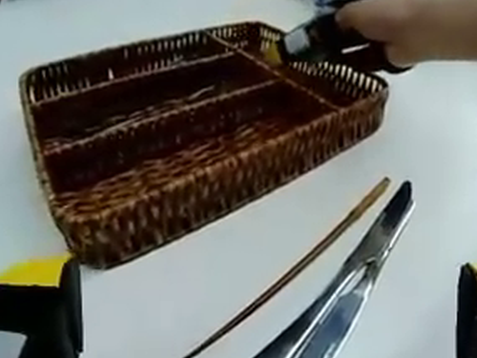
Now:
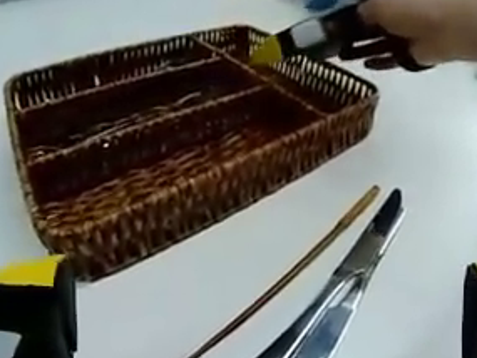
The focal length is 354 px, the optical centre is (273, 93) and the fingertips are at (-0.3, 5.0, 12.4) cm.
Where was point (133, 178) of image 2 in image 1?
[148, 168]
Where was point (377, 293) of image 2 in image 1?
[386, 285]
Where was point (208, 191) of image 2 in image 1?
[224, 180]
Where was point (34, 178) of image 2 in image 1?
[50, 167]
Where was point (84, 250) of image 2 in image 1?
[101, 237]
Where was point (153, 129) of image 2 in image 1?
[168, 121]
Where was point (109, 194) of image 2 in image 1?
[125, 185]
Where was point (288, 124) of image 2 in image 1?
[301, 117]
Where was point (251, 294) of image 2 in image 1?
[264, 282]
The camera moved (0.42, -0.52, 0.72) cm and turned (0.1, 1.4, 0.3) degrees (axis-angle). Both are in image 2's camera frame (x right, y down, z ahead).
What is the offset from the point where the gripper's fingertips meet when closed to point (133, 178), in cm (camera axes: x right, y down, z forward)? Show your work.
Match in image 1: (148, 168)
Lens distortion: too large to triangulate
Depth by eye ~ 27.2 cm
Right of the camera ~ -11.7 cm
Down from the camera ~ 7.1 cm
From the fingertips = (right, down, depth) - fingertips = (-11.7, 7.1, 27.2) - (-0.3, 5.0, 12.4) = (-11.4, 2.1, 14.8) cm
Between the fingers? no
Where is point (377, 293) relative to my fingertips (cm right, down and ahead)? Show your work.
Match in image 1: (386, 285)
Lens distortion: too large to triangulate
Depth by eye ~ 20.7 cm
Right of the camera ~ 7.1 cm
Down from the camera ~ 13.7 cm
From the fingertips = (right, down, depth) - fingertips = (7.1, 13.7, 20.7) - (-0.3, 5.0, 12.4) = (7.4, 8.7, 8.3) cm
Between the fingers? no
